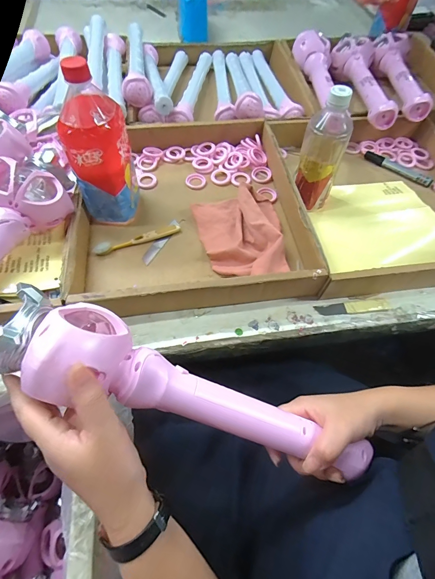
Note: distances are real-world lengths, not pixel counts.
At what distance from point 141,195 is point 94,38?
410 mm

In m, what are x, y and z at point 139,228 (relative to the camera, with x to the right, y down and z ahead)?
(-0.131, -0.103, 0.521)

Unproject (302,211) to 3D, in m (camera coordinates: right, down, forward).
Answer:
(0.131, -0.120, 0.481)

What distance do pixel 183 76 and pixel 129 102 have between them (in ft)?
0.98

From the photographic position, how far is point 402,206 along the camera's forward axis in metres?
0.52

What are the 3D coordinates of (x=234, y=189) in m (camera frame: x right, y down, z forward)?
(0.032, -0.183, 0.567)

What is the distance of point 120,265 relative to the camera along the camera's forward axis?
0.48 meters

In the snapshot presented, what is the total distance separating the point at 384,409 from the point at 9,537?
594 millimetres

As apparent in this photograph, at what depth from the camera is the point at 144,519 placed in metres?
0.23

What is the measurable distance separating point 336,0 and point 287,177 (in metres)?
0.97

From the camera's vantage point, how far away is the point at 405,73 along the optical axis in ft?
2.23

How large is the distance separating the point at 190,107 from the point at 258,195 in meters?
0.26

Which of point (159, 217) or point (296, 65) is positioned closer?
point (159, 217)

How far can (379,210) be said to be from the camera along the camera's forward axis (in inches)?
20.65

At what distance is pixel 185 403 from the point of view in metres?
0.28

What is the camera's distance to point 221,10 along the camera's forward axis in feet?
3.04

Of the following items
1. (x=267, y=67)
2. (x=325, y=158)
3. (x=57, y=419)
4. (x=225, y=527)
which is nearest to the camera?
(x=57, y=419)

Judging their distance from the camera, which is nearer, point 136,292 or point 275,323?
point 136,292

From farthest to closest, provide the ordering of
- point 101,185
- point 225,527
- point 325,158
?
1. point 325,158
2. point 101,185
3. point 225,527

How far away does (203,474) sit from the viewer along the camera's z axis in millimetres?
420

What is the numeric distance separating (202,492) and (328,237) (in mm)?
435

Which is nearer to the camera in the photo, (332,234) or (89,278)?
(89,278)

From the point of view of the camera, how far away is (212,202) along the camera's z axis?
54.8cm
